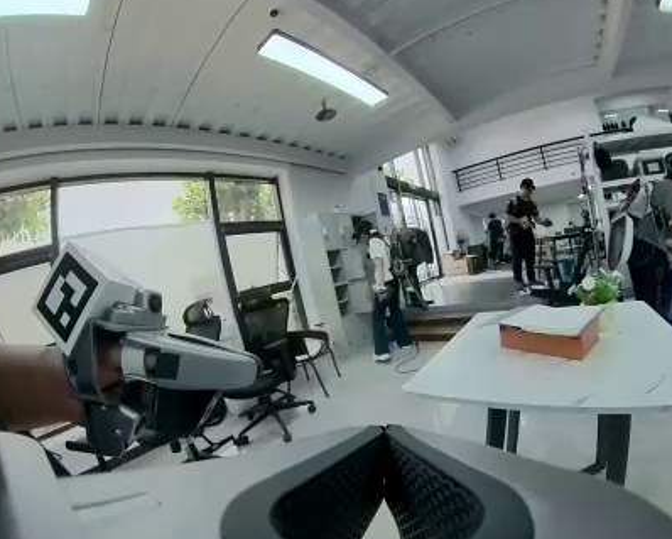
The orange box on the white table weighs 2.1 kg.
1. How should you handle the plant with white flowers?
Hold it low down by its base and keep it upright, so the flowers and leaves aren't crushed.
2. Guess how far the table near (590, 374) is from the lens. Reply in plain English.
It's roughly 0.34 metres from the lens.
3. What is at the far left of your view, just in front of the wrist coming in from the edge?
It is a grey hand-held device with a black-and-white square marker on it.
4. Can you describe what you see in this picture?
A bright, high-ceilinged workspace with a few people in the background, office chairs by the windows, a white table, and a hand on the left holding a grey device with a black-and-white square marker.
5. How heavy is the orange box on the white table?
2.1 kg
